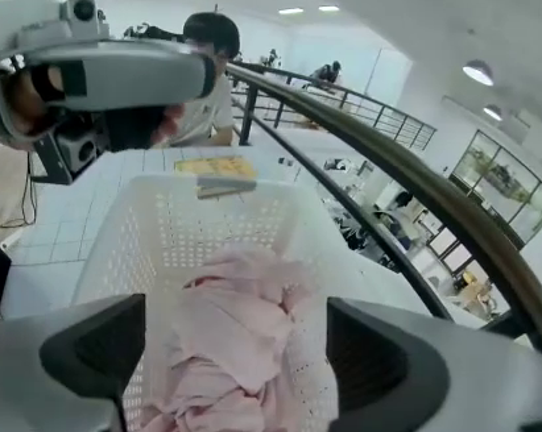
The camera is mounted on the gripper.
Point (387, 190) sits 7125 millimetres from the camera.
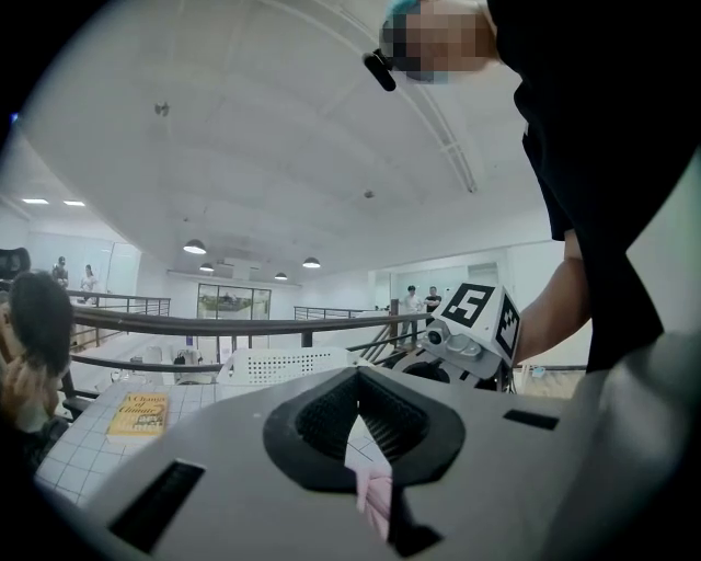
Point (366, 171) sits 2822 millimetres from the camera.
